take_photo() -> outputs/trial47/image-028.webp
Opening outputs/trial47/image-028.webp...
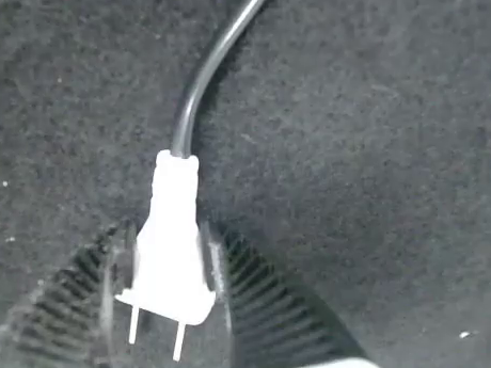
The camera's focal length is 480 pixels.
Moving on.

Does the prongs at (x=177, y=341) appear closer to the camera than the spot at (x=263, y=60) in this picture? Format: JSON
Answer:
{"result": false}
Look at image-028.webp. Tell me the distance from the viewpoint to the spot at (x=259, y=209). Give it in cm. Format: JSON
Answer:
{"result_cm": 11.8}
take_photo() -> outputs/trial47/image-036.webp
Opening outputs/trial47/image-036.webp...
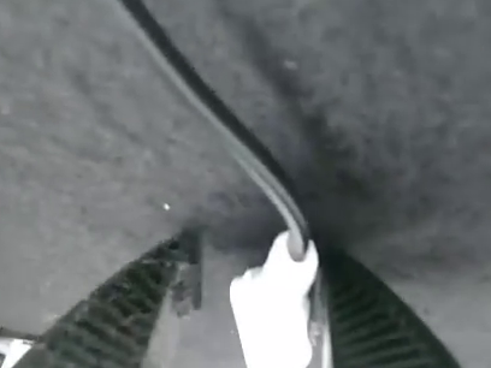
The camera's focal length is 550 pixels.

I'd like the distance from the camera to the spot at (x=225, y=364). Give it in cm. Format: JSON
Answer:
{"result_cm": 20.6}
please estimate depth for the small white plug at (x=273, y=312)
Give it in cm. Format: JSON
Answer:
{"result_cm": 11.7}
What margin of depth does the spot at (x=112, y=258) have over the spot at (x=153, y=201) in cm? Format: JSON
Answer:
{"result_cm": 3.2}
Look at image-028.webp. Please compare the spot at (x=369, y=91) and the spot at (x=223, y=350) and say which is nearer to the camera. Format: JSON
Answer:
{"result": "spot at (x=369, y=91)"}
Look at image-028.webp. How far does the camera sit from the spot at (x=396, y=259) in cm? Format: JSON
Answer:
{"result_cm": 12.7}
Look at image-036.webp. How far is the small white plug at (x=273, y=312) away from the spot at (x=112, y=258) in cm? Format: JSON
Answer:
{"result_cm": 4.9}
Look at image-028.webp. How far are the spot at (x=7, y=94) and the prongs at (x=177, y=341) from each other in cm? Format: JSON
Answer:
{"result_cm": 7.8}
